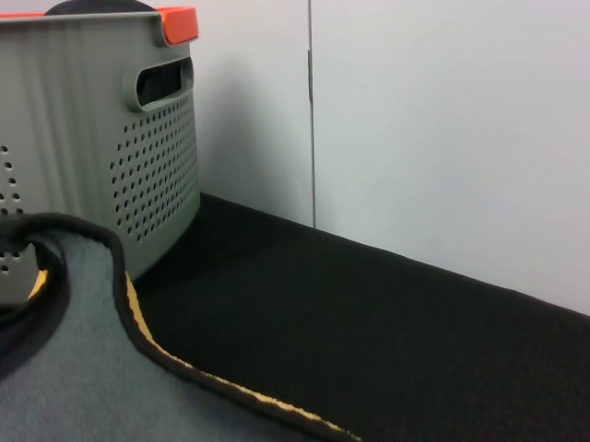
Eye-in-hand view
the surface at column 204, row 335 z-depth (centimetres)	36
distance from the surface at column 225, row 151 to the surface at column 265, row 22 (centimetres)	15
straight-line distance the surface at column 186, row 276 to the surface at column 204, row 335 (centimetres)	9
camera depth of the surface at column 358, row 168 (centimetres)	48
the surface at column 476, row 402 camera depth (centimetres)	30
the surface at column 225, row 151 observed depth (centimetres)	61
